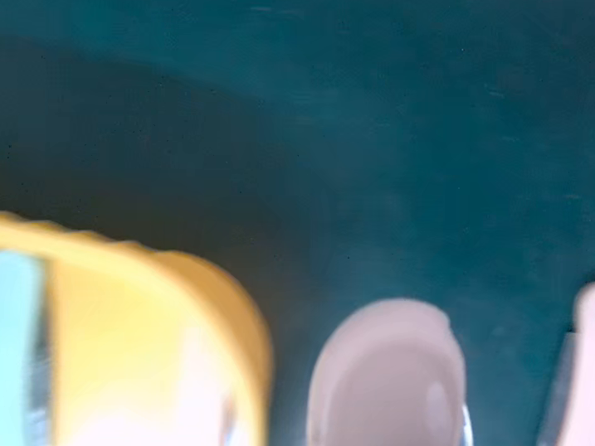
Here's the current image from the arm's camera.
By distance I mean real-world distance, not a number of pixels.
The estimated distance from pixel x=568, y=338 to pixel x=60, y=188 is 201 mm.
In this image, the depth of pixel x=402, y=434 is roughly 77 mm.
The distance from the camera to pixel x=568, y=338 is 199 mm.
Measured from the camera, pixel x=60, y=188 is 229 mm away.
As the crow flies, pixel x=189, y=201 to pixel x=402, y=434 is 158 mm.
